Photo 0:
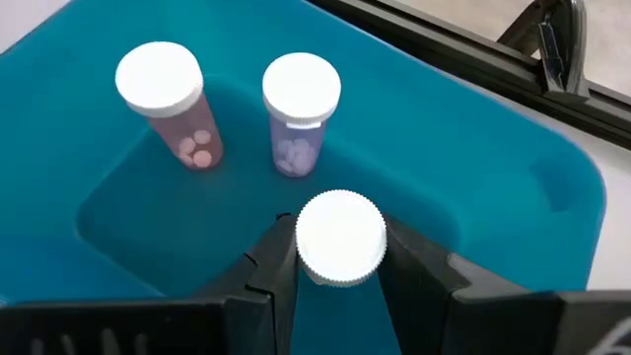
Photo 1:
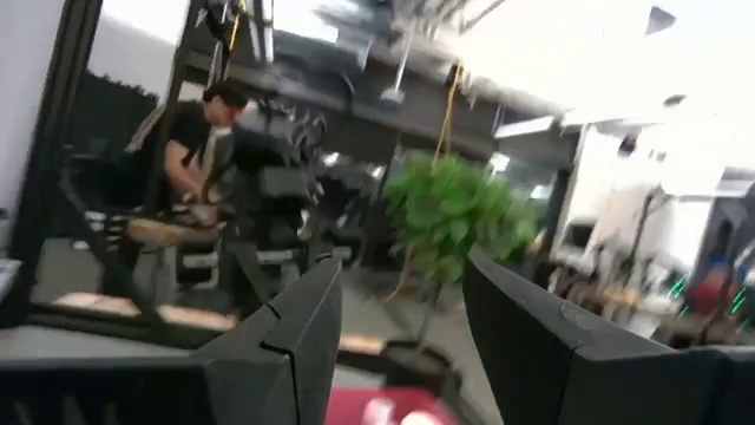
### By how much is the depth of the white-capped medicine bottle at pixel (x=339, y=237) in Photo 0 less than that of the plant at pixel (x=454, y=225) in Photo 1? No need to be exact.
42 cm

